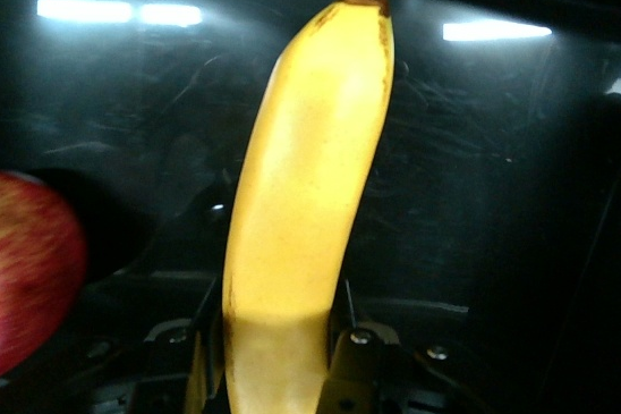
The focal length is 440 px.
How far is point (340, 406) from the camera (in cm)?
8.6
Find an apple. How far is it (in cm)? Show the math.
Location: (13, 237)
Edge pixels: (14, 174), (14, 365)
Span in pixels = 365 - 174 = 191 px
Real span ≈ 6.5 cm
Distance = focal length * real span / span in pixels = 440 * 6.5 / 191 = 15.0 cm
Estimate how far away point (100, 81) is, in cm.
17.6
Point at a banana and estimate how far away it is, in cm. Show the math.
Location: (320, 120)
Edge pixels: (237, 189), (354, 215)
Span in pixels = sqrt((354 - 237)^2 + (215 - 189)^2) = 120 px
Real span ≈ 3.4 cm
Distance = focal length * real span / span in pixels = 440 * 3.4 / 120 = 12.5 cm
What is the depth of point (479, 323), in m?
0.183
